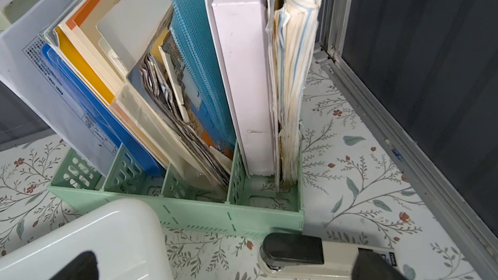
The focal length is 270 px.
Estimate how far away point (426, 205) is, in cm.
36.4
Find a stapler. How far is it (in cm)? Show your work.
Position in the image: (294, 256)
Opposite edges: (326, 279), (329, 241)
Apparent size = √((329 − 326)² + (279 − 241)²) = 38 px
True size ≈ 4.5 cm
Depth = focal length × true size / apparent size = 270 × 4.5 / 38 = 32.0 cm
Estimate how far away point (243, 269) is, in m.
0.339
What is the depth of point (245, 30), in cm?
21.9
